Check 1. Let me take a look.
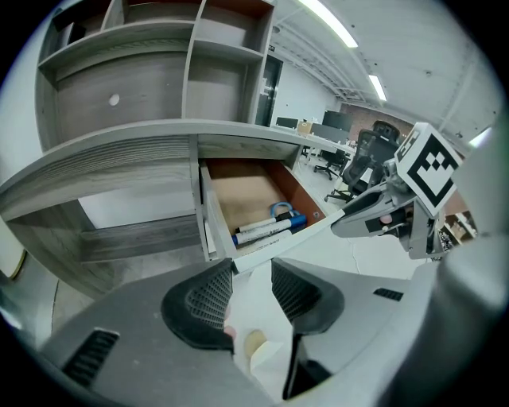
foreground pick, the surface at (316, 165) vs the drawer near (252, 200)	drawer near (252, 200)
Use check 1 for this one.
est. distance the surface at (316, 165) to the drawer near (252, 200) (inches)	129.2
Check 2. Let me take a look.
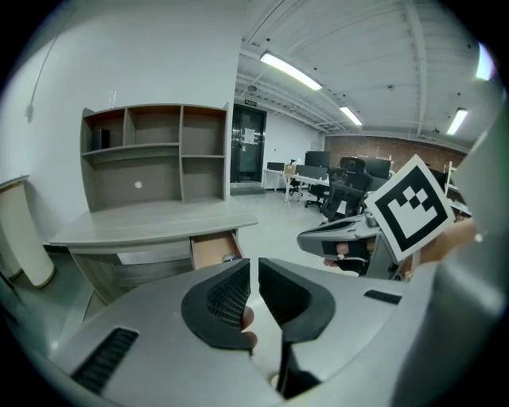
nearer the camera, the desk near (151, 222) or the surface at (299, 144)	desk near (151, 222)
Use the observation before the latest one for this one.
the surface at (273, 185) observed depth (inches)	11.3
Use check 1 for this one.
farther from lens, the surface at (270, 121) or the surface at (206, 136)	surface at (270, 121)
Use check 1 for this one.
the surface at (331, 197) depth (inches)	58.1
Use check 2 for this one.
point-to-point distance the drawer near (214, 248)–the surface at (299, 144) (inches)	183.1
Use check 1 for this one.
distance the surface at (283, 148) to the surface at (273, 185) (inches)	3.5
